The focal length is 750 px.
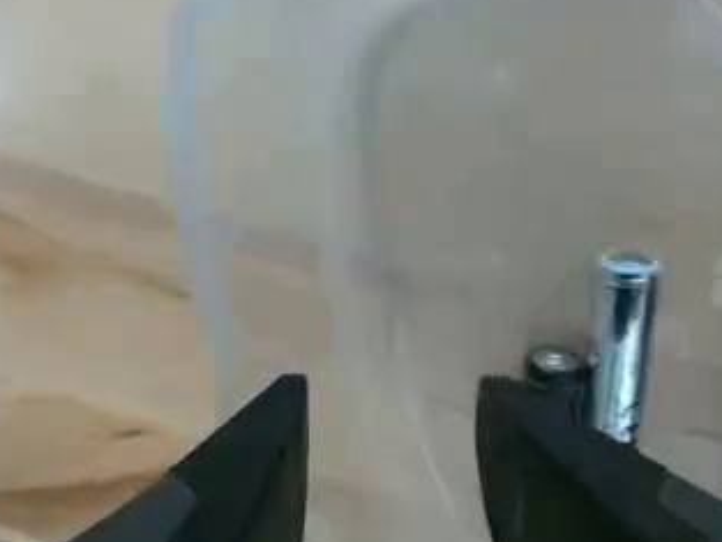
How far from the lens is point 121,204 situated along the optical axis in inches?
6.78

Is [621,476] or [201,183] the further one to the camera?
[201,183]

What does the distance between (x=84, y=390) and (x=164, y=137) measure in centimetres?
7.4

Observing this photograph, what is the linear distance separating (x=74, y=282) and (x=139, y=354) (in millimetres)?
24

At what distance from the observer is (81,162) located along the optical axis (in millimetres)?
172

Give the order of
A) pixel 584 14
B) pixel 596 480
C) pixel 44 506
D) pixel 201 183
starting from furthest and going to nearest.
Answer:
pixel 44 506 > pixel 201 183 > pixel 584 14 > pixel 596 480

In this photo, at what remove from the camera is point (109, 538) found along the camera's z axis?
0.060 meters

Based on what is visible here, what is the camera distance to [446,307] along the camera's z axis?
156 mm

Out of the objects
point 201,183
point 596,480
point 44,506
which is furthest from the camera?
point 44,506

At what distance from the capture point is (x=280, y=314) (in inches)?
6.63

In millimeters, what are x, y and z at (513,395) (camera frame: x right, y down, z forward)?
(20, 16, 97)

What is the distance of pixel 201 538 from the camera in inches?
2.39

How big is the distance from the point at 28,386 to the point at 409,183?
0.121m

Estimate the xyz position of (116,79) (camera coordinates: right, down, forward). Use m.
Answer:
(-0.053, -0.042, 0.162)

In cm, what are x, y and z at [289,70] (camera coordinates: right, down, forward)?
(-1.4, -4.0, 15.0)

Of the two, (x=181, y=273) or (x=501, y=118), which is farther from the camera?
(x=181, y=273)

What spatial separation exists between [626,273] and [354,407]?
6.6 centimetres

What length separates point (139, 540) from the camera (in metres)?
0.060

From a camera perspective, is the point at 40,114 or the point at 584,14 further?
the point at 40,114

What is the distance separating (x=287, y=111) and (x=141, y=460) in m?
0.102

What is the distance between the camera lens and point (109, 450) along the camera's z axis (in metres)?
0.198

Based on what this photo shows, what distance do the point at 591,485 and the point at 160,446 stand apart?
0.143 metres

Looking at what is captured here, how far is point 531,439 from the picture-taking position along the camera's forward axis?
84mm
